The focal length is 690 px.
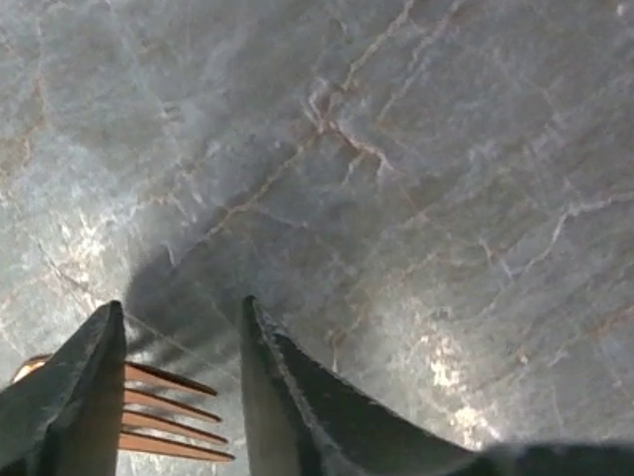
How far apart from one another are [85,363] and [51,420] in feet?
0.072

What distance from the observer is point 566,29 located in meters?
0.140

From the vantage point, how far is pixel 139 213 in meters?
0.149

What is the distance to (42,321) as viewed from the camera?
0.155m

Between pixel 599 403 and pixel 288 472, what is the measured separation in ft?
0.337

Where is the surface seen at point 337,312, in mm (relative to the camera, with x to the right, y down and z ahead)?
(4, 16, 153)

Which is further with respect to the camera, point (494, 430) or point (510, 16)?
point (494, 430)

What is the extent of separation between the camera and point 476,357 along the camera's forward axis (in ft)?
0.510

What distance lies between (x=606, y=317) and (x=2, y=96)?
0.135 m

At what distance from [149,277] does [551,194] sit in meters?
0.085

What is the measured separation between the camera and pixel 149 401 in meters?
0.159

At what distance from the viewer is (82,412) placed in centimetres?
8.6

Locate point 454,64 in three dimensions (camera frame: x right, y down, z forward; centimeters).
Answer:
(2.6, -3.4, 14.1)

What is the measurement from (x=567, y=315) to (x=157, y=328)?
0.286 feet

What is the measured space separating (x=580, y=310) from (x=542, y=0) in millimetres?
62

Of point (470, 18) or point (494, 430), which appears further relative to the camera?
point (494, 430)

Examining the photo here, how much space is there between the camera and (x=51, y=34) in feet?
0.457

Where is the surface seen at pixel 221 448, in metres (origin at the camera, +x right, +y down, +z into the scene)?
(-0.023, 0.050, 0.162)

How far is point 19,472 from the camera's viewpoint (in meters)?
0.060

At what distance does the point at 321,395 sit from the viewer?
9.5 centimetres
